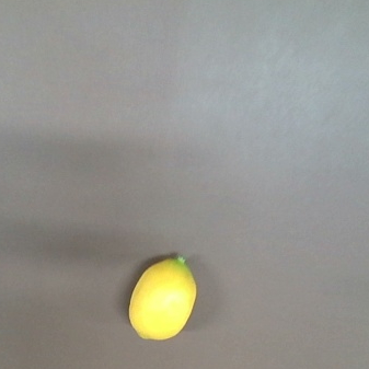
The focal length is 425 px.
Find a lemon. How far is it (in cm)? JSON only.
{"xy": [163, 299], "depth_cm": 39.7}
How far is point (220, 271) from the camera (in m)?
0.460
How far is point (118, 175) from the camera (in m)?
0.439
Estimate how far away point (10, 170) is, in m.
0.448
